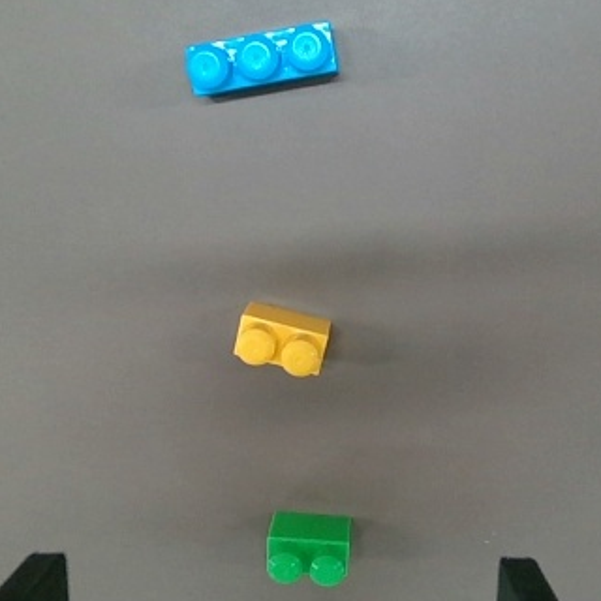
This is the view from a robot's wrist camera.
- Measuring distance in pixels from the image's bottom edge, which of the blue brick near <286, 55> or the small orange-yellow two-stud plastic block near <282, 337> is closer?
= the small orange-yellow two-stud plastic block
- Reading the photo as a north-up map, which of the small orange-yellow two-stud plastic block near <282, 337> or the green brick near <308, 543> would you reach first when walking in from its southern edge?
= the green brick
